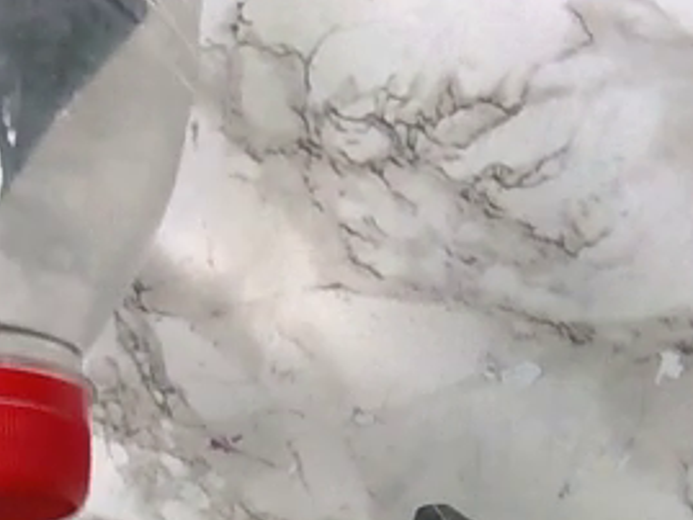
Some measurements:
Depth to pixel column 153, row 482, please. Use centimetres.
The camera is 36.9 centimetres from pixel column 153, row 482.
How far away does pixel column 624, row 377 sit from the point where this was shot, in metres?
About 0.289 metres from the camera.
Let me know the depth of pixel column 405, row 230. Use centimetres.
Around 34.7 centimetres.
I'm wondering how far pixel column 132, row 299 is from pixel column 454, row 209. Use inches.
5.7 inches or so.
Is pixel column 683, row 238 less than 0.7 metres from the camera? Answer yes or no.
Yes.
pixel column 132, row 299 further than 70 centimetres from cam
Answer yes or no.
No.
